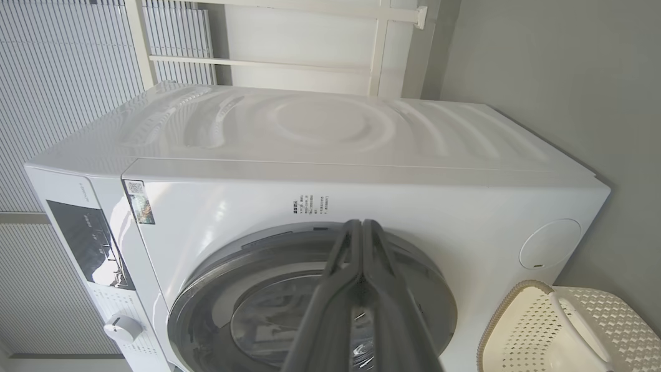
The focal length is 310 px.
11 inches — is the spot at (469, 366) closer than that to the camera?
No.
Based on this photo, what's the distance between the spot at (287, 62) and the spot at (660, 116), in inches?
47.3 inches.
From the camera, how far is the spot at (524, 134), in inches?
24.7 inches.
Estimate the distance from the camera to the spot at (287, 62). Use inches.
51.6 inches.
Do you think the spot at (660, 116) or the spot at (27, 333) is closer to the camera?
The spot at (660, 116).
